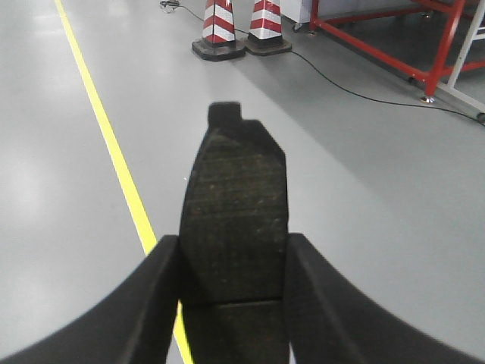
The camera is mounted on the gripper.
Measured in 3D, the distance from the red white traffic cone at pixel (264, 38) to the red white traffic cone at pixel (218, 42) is 38 centimeters.
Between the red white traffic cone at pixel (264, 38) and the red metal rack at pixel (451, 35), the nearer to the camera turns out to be the red metal rack.
